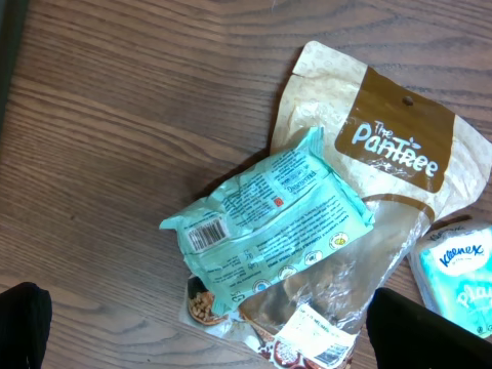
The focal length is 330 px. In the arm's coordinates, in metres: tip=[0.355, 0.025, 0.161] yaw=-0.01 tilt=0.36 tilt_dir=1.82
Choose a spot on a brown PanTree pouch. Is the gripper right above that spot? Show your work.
Brown PanTree pouch: at (412, 157)
Spot straight below the gripper: (222, 213)
Error right in the picture ≈ 0.118 m
Error up in the picture ≈ 0.040 m
Picture right, in the arm's axes = (cos(yaw), sin(yaw)) = (cos(-0.01), sin(-0.01)) = (1.000, -0.010)
Picture up, in the arm's axes = (-sin(yaw), cos(yaw)) = (0.010, 1.000)
Move = error right * picture right + error up * picture up = 0.118 * (1.000, -0.010) + 0.040 * (0.010, 1.000) = (0.118, 0.039) m
Goal = tip + move = (0.355, 0.025) + (0.118, 0.039) = (0.473, 0.064) m
Distance to move = sqrt(0.118^2 + 0.039^2) = 0.124 m
Lined up (within 0.02 m)? 0.124 >= 0.02, so no
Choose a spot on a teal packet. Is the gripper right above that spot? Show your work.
Teal packet: at (284, 213)
Spot straight below the gripper: (222, 213)
Error right in the picture ≈ 0.040 m
Error up in the picture ≈ 0.003 m
Picture right, in the arm's axes = (cos(yaw), sin(yaw)) = (cos(-0.01), sin(-0.01)) = (1.000, -0.010)
Picture up, in the arm's axes = (-sin(yaw), cos(yaw)) = (0.010, 1.000)
Move = error right * picture right + error up * picture up = 0.040 * (1.000, -0.010) + 0.003 * (0.010, 1.000) = (0.040, 0.003) m
Goal = tip + move = (0.355, 0.025) + (0.040, 0.003) = (0.395, 0.028) m
Distance to move = sqrt(0.040^2 + 0.003^2) = 0.040 m
Lined up (within 0.02 m)? 0.040 >= 0.02, so no
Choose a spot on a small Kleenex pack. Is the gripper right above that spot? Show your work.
Small Kleenex pack: at (457, 256)
Spot straight below the gripper: (222, 213)
Error right in the picture ≈ 0.158 m
Error up in the picture ≈ -0.025 m
Picture right, in the arm's axes = (cos(yaw), sin(yaw)) = (cos(-0.01), sin(-0.01)) = (1.000, -0.010)
Picture up, in the arm's axes = (-sin(yaw), cos(yaw)) = (0.010, 1.000)
Move = error right * picture right + error up * picture up = 0.158 * (1.000, -0.010) + (-0.025) * (0.010, 1.000) = (0.158, -0.027) m
Goal = tip + move = (0.355, 0.025) + (0.158, -0.027) = (0.513, -0.002) m
Distance to move = sqrt(0.158^2 + (-0.027)^2) = 0.160 m
Lined up (within 0.02 m)? 0.160 >= 0.02, so no
